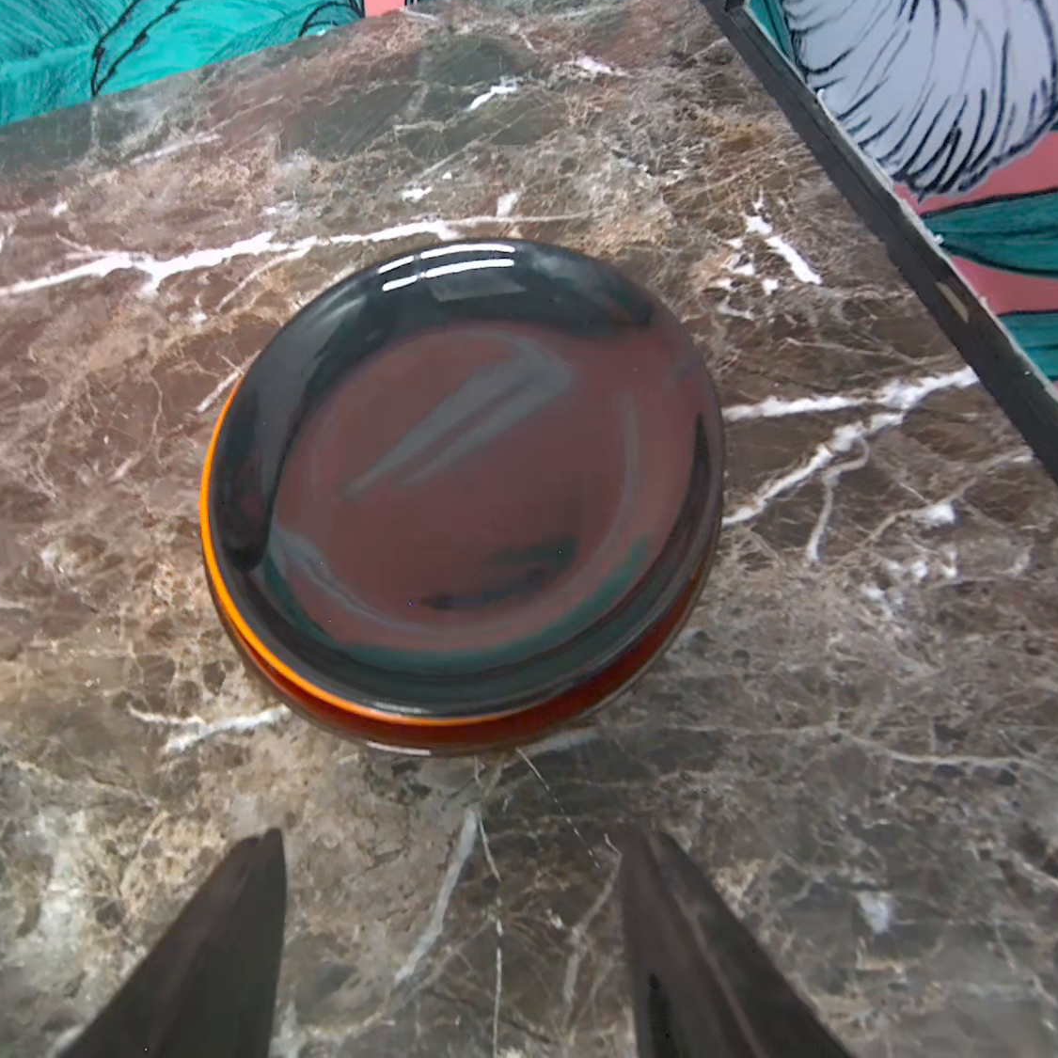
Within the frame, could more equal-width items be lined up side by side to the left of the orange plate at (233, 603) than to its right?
no
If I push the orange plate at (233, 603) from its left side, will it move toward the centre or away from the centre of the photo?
toward the centre
